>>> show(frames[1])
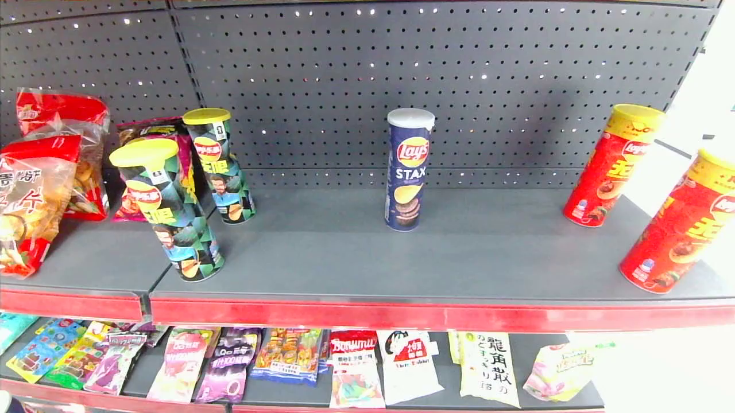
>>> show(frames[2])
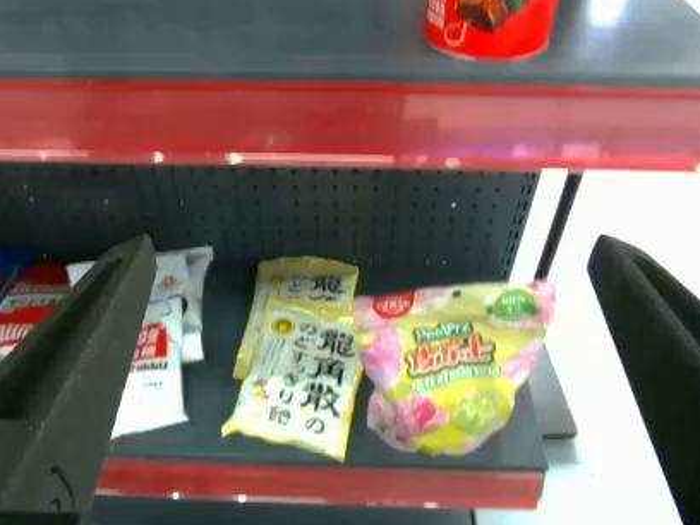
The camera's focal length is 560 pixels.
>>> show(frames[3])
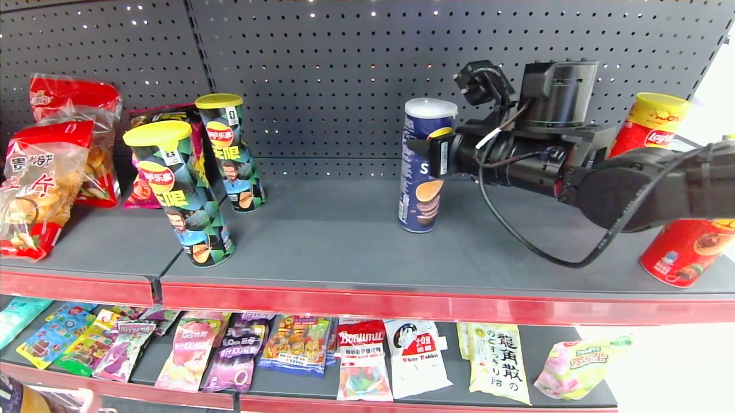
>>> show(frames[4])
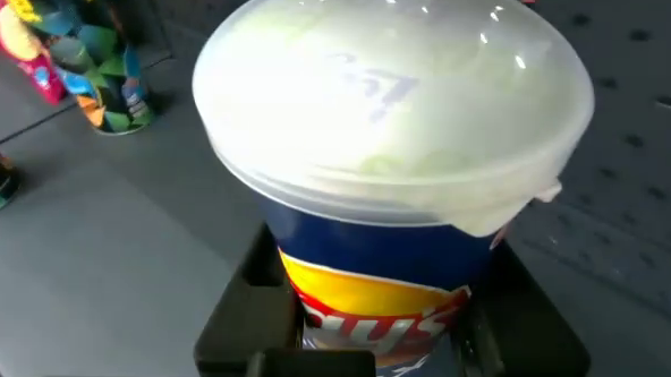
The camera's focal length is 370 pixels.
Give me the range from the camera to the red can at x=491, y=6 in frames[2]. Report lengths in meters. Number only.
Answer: 0.265
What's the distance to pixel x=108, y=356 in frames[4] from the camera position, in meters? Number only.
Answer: 0.233
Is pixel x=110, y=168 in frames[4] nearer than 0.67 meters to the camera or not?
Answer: Yes
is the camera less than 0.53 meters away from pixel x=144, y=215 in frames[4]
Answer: Yes
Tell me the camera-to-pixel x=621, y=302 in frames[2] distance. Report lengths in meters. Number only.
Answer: 0.115
